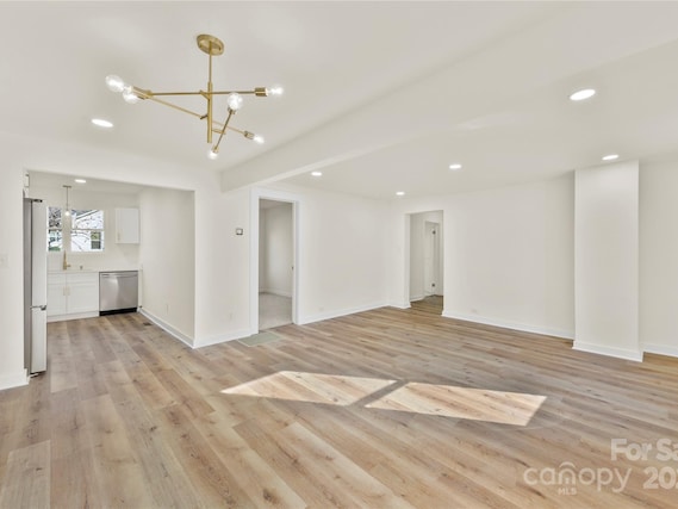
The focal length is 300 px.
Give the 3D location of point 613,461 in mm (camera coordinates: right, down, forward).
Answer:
(1739, 1311, 1825)

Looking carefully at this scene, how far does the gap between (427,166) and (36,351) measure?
485cm

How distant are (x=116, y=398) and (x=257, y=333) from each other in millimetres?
2113

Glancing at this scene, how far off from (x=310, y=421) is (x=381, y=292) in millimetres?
4618

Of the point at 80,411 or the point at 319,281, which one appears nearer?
the point at 80,411

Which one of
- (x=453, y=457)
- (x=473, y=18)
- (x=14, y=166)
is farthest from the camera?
(x=14, y=166)

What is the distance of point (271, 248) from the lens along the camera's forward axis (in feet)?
29.6

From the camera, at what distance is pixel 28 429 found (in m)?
2.34

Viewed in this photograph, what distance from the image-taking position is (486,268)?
206 inches

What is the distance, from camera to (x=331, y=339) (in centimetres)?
448

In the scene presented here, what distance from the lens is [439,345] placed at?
4.14 m

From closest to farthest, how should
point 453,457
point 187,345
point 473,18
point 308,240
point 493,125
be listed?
point 473,18, point 453,457, point 493,125, point 187,345, point 308,240

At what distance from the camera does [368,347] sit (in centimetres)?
409

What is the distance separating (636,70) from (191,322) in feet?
16.4

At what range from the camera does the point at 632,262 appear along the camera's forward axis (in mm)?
3499

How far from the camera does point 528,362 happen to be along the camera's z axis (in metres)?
3.43

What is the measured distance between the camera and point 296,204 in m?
5.26

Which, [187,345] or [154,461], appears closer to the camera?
[154,461]

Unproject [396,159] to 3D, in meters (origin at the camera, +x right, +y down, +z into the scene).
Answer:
(0.70, -1.14, 3.57)

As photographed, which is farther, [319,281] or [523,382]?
[319,281]

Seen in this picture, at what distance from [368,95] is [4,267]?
12.4 feet

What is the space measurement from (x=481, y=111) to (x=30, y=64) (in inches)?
106

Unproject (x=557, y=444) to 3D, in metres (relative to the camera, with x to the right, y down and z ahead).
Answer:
(1.51, 1.31, 2.02)
